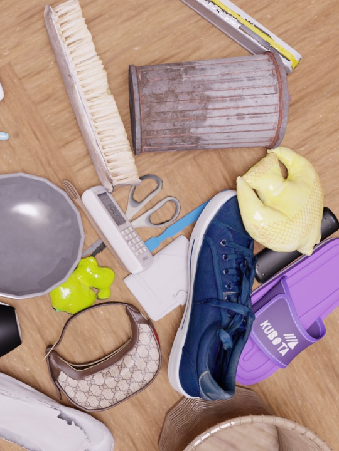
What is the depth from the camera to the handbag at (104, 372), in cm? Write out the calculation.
Opposite edges: (45, 357), (161, 358)
Physical size parallel to the image plane ≈ 16.5 cm
Size in the image = √((161 - 45)² + (358 - 357)²) = 116 px
Focal length ≈ 580 px
Distance = focal length · physical size / size in the image = 580 · 16.5 / 116 = 82.5 cm
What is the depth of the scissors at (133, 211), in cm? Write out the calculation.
Opposite edges: (84, 256), (161, 179)
Physical size parallel to the image plane ≈ 15.9 cm
Size in the image = √((161 - 84)² + (256 - 179)²) = 109 px
Distance = focal length · physical size / size in the image = 580 · 15.9 / 109 = 84.6 cm
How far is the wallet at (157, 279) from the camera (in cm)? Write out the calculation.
Opposite edges: (128, 289), (189, 242)
Physical size parallel to the image plane ≈ 11.1 cm
Size in the image = √((189 - 128)² + (289 - 242)²) = 77 px
Distance = focal length · physical size / size in the image = 580 · 11.1 / 77 = 83.6 cm
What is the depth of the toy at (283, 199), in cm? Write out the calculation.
Opposite edges: (279, 147), (279, 252)
Physical size parallel to the image plane ≈ 14.7 cm
Size in the image = 252 - 147 = 105 px
Distance = focal length · physical size / size in the image = 580 · 14.7 / 105 = 81.2 cm
